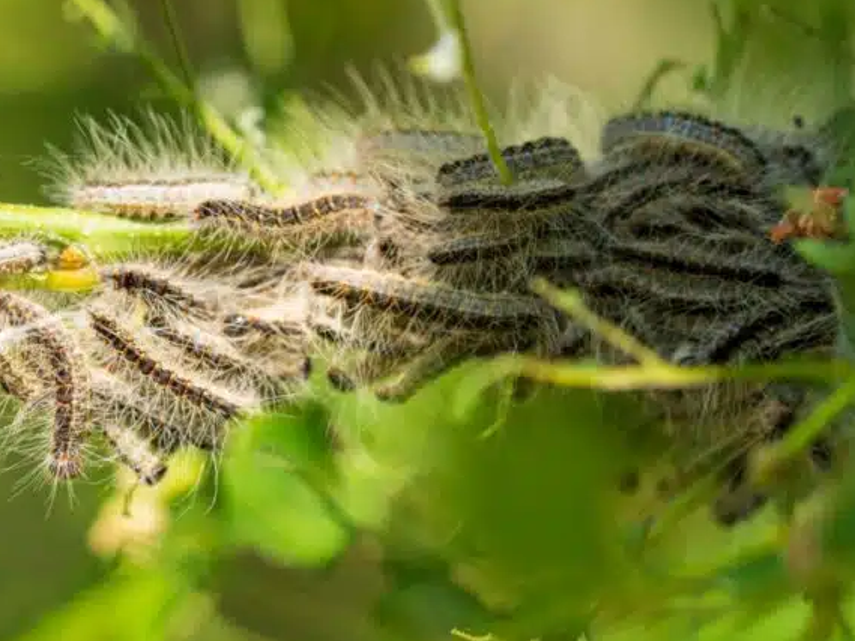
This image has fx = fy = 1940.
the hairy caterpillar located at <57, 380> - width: 0.5 cm
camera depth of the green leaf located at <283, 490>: 23.4 cm
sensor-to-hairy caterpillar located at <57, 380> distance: 21.6 cm
